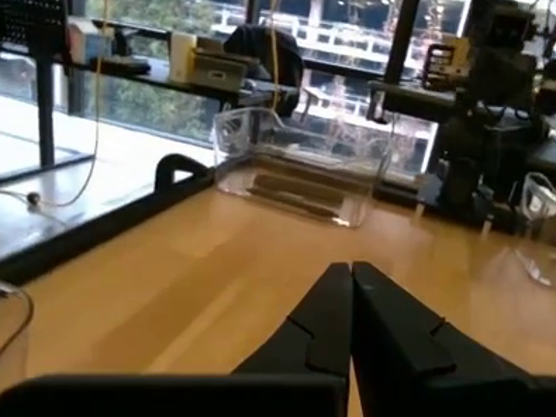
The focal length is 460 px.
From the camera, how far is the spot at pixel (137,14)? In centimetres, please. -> 349.8
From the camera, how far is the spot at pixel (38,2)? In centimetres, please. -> 223.6
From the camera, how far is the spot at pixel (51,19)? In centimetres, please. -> 225.1
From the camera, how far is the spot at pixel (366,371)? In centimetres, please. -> 8.4
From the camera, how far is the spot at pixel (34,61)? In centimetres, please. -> 248.4
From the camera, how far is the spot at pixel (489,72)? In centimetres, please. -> 50.7
